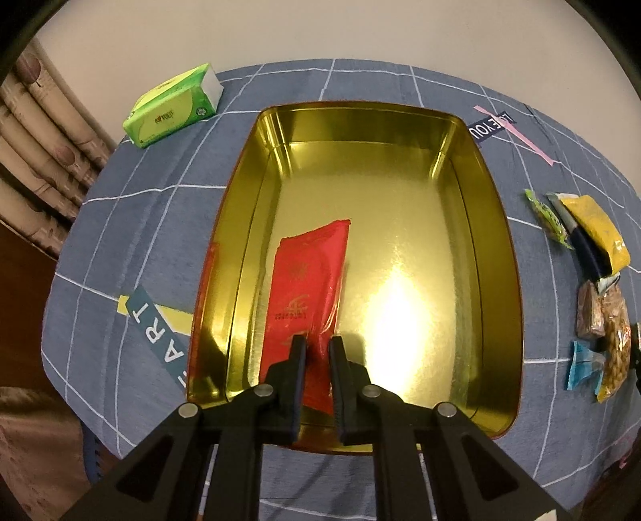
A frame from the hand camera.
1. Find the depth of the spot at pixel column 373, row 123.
0.182 m
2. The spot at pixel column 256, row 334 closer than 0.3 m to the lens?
Yes
